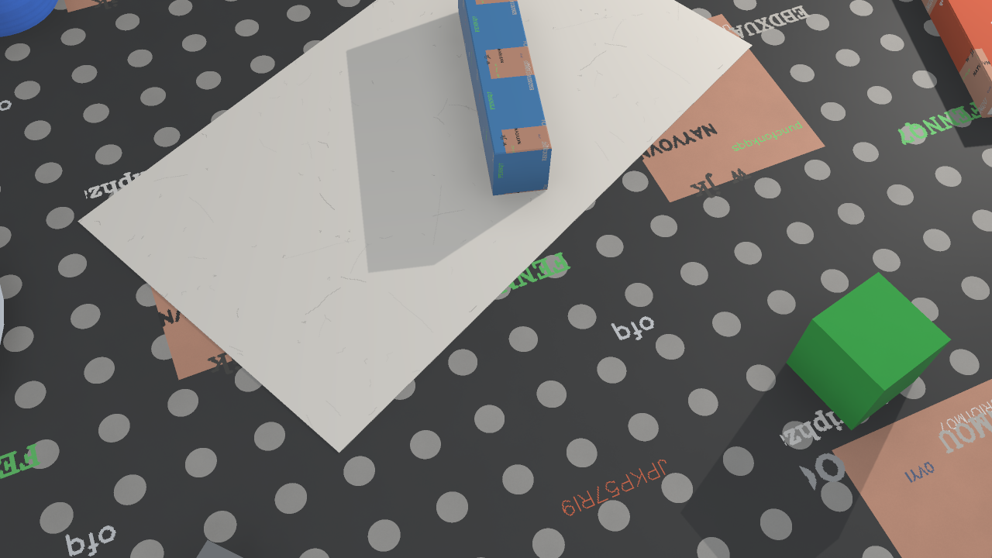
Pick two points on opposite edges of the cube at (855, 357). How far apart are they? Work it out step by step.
Real span ≈ 7.7 cm
Endpoints: (817, 394), (911, 303)
Apparent span = √((911 − 817)² + (394 − 303)²) = 131 px
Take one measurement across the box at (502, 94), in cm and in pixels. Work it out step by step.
Real span ≈ 4.3 cm
Endpoints: (475, 99), (537, 88)
Apparent span = √((537 − 475)² + (99 − 88)²) = 63 px
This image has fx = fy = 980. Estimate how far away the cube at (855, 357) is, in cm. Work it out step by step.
Distance = focal length × real span / apparent span = 980 × 7.7 / 131 = 57.6 cm
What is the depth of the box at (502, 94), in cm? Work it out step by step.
Distance = focal length × real span / apparent span = 980 × 4.3 / 63 = 66.9 cm
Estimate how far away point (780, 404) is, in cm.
59.7
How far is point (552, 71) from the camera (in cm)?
73.6
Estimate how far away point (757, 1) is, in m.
0.781
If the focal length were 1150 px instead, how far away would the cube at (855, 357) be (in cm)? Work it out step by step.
Distance = focal length × real span / apparent span = 1150 × 7.7 / 131 = 67.6 cm
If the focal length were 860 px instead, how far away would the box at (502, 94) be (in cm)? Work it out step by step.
Distance = focal length × real span / apparent span = 860 × 4.3 / 63 = 58.7 cm
